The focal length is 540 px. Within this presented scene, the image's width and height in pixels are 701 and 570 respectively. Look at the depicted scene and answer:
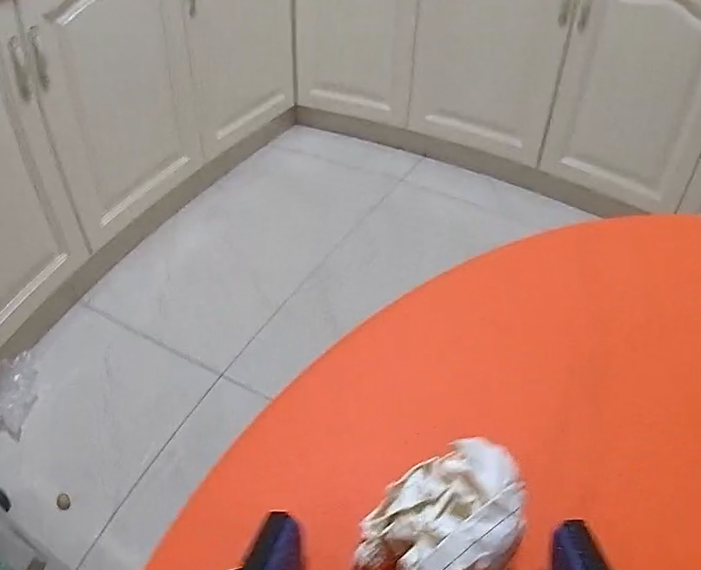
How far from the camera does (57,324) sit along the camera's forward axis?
3.916ft

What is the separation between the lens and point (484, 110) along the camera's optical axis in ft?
4.859

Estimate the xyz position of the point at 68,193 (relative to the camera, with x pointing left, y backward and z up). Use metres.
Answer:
(0.648, -1.166, 0.232)

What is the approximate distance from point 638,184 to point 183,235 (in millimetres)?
1190

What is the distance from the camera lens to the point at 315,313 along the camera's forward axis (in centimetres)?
119.9

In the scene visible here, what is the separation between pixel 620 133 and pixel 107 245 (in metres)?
1.312

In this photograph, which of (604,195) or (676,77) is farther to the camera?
(604,195)

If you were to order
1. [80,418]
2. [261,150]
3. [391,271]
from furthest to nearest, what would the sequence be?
[261,150]
[391,271]
[80,418]

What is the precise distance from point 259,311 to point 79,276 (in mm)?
473

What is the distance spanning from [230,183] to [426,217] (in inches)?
22.32

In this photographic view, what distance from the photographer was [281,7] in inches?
60.46

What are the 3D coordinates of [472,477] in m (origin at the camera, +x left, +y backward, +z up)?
(-0.025, -0.108, -0.039)

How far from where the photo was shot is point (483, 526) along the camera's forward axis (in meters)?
0.101

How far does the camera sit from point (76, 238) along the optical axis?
4.015ft

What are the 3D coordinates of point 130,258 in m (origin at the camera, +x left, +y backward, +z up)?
(0.553, -1.345, 0.082)

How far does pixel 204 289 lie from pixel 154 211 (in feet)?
1.050

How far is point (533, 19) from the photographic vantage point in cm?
124.8

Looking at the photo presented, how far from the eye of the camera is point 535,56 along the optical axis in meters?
1.307

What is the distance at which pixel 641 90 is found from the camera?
1.193 metres

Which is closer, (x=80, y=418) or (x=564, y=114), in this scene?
(x=80, y=418)

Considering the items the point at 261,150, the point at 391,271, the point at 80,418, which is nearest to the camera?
the point at 80,418

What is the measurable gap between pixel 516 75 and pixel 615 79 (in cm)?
26.1
